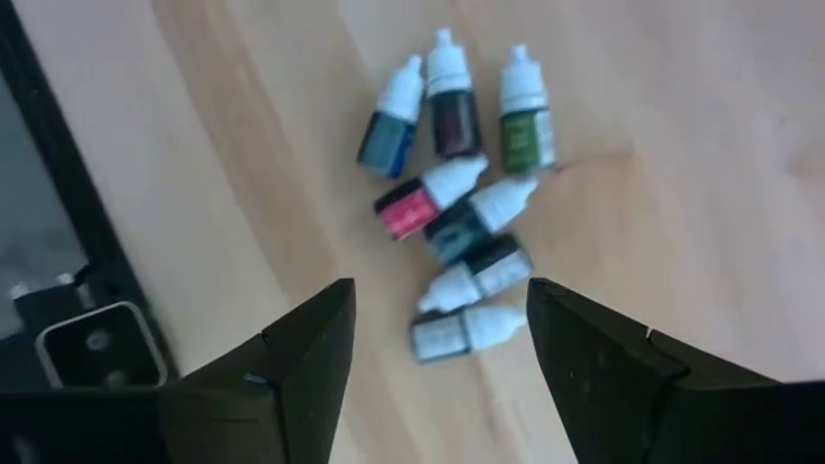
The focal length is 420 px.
**11 cm forward along the gripper axis — would that still leave it short of the white cap @ 447,70?**
no

**tcp to the green squeeze bottle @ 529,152 along the approach axis, how far
(Unit: centimetres)**
6.1

**My camera shows the green squeeze bottle; should I move up or down in this frame to point straight at it?**
up

**Lateral offset, tool tip to the green squeeze bottle, in centimetres?**
3.4 right

